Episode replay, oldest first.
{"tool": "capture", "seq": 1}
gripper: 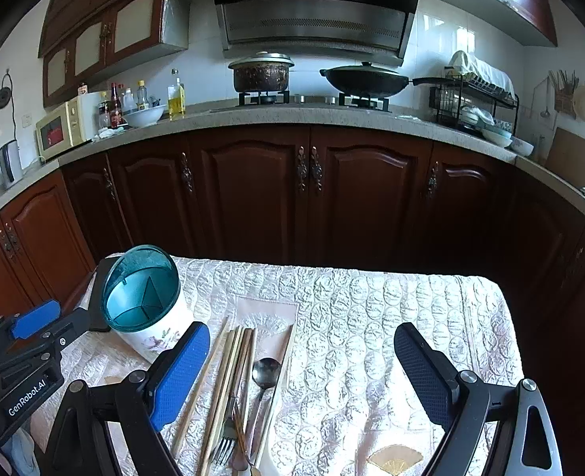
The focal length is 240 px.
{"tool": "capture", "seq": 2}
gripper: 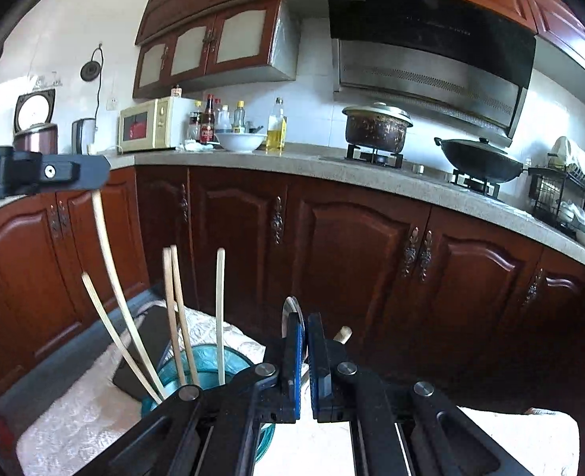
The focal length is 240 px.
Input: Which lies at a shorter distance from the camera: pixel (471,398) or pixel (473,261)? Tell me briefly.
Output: Pixel (473,261) is nearer the lens.
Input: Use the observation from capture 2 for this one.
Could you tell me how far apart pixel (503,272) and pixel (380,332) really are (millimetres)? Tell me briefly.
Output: They're about 447 mm apart.
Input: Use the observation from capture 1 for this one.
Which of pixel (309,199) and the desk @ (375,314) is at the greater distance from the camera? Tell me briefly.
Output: Pixel (309,199) is the more distant one.
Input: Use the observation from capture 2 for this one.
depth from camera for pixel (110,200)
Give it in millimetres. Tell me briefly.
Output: About 868 mm.
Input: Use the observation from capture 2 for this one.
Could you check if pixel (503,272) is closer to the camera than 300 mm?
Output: no
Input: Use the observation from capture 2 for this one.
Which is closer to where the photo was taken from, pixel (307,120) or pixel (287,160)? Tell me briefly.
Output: Going with pixel (287,160).
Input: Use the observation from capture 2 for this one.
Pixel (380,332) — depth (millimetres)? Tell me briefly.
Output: I'd say 727 mm.
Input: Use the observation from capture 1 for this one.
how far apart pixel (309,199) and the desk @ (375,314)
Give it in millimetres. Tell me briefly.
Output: ~536 mm
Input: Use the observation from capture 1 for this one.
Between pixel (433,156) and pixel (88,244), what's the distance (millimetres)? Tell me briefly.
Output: approx 1656 mm
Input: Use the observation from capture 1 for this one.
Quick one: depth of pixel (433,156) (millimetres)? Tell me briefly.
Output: Roughly 686 mm from the viewpoint.
